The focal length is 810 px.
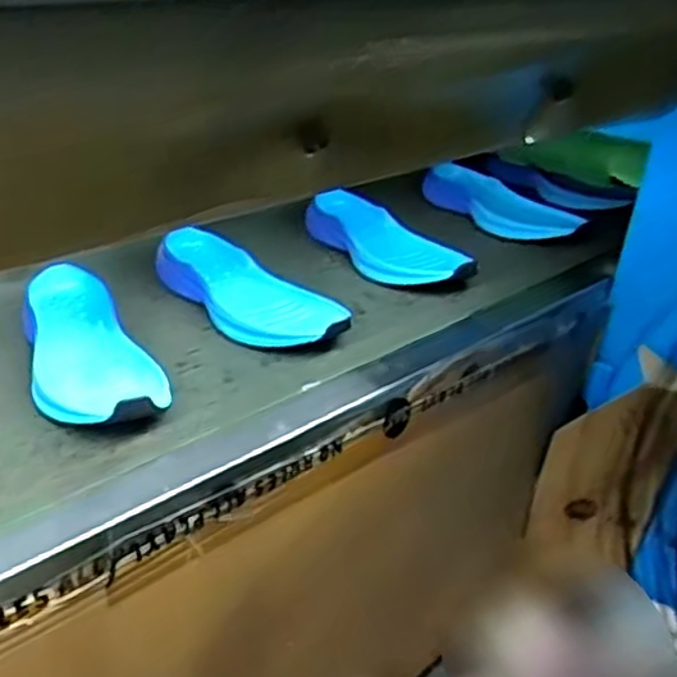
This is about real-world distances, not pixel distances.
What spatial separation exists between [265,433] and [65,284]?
0.25m

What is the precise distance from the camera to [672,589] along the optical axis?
42.01 inches

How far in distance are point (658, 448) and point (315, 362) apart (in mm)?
442

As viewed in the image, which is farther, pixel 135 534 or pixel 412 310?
pixel 412 310

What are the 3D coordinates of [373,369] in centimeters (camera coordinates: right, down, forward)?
(2.8, 2.7, 71.1)

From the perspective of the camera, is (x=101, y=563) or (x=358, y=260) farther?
(x=358, y=260)

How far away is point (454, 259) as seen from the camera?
850 millimetres

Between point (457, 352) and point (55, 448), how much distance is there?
376 mm

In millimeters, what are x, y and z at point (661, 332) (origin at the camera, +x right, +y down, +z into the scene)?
(344, -6, 924)

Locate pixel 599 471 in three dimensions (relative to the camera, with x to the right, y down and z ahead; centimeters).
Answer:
(30.6, 15.9, 99.7)

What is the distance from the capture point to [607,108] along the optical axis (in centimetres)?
79.4

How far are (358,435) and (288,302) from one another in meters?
0.16

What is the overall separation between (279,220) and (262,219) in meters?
0.02

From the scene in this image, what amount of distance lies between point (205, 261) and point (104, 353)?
0.704ft

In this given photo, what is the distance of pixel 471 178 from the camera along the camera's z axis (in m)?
1.13

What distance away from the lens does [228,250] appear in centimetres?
83.0

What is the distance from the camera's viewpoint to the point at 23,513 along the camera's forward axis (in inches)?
19.11

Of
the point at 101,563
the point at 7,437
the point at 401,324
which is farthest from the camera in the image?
the point at 401,324

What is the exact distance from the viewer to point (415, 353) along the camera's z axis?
0.74m

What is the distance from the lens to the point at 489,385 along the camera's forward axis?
0.79m

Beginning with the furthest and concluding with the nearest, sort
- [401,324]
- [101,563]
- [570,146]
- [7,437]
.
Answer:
1. [570,146]
2. [401,324]
3. [7,437]
4. [101,563]

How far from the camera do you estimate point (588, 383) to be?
99.7 centimetres
